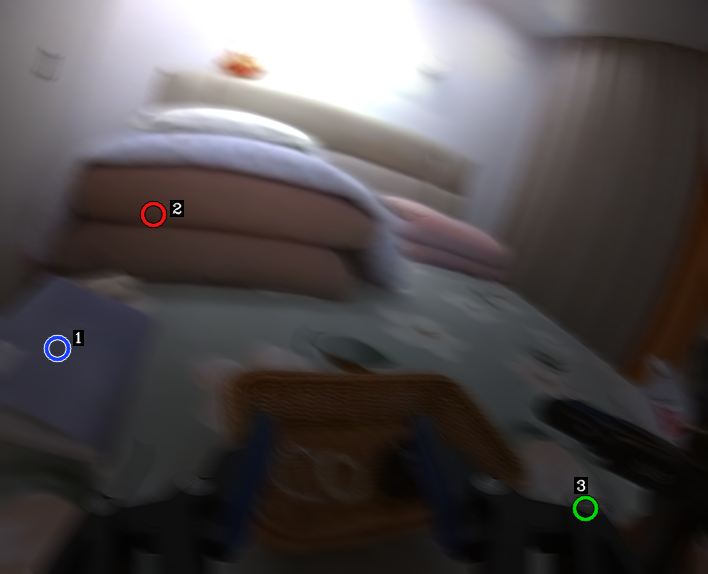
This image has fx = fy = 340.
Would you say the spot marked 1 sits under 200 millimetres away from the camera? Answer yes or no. no
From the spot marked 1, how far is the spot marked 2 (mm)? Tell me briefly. distance from the spot marked 1 to the spot marked 2 is roughly 326 millimetres
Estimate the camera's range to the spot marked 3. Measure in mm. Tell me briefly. From the viewpoint of this photo, the spot marked 3 is 56 millimetres away.
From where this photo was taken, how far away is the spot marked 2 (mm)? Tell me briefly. The camera is separated from the spot marked 2 by 514 millimetres.
